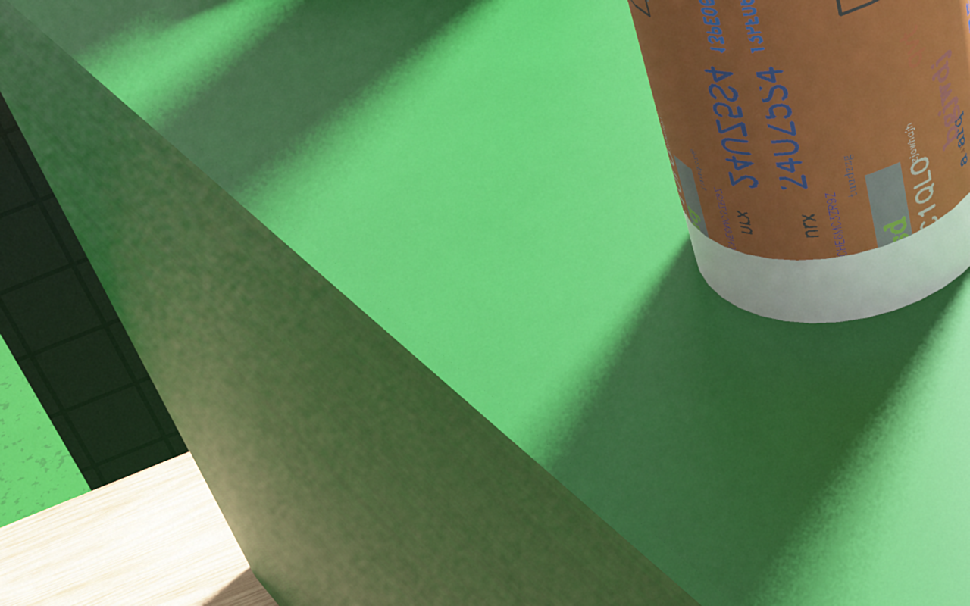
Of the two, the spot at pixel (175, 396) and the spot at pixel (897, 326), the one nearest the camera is the spot at pixel (897, 326).
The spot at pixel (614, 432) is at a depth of 32.3 cm.
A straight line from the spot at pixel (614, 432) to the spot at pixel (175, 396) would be 41.9 cm long.
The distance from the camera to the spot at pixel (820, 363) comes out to 32.1 cm.
